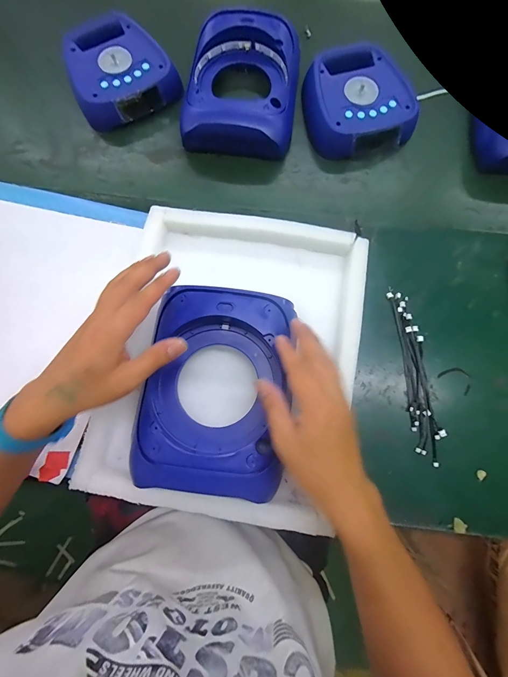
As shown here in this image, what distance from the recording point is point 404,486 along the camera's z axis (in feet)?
1.182

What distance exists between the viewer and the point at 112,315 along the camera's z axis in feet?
0.881

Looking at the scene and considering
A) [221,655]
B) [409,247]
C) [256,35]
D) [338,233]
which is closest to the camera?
[221,655]

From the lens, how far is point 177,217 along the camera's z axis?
0.399 m

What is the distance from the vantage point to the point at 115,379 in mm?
270

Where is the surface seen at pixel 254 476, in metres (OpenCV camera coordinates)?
(0.000, 0.138, 0.299)

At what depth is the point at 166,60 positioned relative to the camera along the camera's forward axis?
1.560 ft

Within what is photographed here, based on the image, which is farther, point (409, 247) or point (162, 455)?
point (409, 247)

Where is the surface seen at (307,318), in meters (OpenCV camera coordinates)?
(0.071, -0.026, 0.400)

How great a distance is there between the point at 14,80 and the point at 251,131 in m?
1.165

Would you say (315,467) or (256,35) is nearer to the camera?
(315,467)

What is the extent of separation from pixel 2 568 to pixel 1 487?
43.34 inches

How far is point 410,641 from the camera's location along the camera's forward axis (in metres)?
0.255

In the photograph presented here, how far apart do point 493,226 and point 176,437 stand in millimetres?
539

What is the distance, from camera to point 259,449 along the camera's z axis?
0.986 feet

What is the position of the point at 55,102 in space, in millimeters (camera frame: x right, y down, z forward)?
(-729, -865, 1095)

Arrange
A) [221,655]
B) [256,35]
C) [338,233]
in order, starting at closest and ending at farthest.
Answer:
[221,655]
[338,233]
[256,35]

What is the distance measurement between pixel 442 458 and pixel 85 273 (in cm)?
56.1

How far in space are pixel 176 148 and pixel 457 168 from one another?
45.7 centimetres

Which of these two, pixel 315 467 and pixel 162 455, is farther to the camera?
pixel 162 455

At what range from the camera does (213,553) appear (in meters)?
0.356

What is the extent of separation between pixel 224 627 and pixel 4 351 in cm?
46.1

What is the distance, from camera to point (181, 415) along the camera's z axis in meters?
0.337
